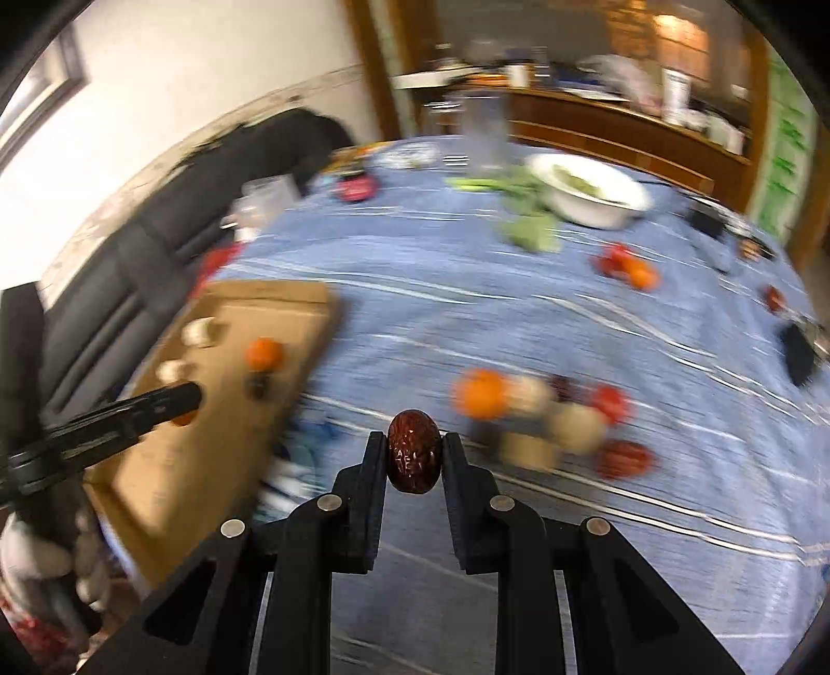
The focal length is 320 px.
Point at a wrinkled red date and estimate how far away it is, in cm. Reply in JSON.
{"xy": [414, 450], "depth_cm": 11.1}
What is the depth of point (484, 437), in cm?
20.5
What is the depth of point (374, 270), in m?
0.340
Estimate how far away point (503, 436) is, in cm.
19.5
